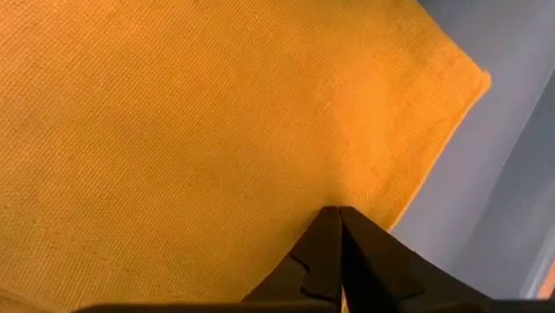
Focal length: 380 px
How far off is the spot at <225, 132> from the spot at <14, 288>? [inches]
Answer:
~2.1 inches
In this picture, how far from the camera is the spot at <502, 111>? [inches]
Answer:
~4.9 inches
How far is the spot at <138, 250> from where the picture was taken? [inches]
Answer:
~3.4 inches
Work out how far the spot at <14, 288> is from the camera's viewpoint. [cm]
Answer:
~7.7 centimeters
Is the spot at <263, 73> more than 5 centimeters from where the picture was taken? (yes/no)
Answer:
yes
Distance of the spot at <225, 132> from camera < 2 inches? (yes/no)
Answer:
no
